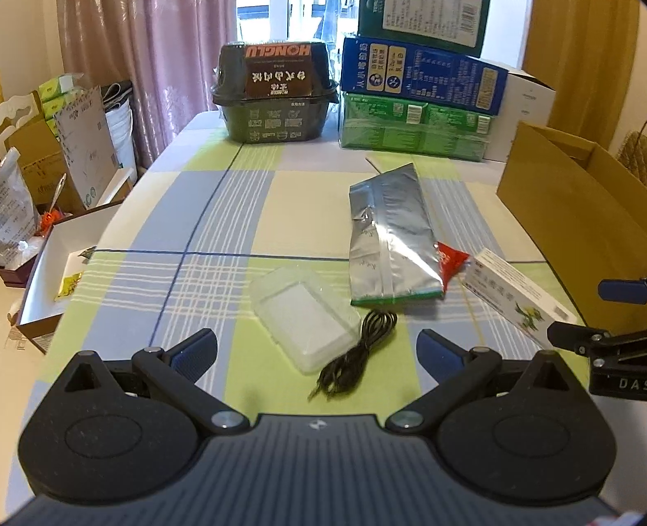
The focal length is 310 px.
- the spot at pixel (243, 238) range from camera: 32.1 cm
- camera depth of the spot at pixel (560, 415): 5.0 cm
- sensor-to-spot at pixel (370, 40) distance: 35.6 cm
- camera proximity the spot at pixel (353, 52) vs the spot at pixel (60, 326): the spot at pixel (60, 326)
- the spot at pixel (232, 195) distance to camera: 37.4 cm
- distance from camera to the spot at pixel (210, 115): 58.2 cm
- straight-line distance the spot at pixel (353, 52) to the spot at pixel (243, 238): 31.3 cm
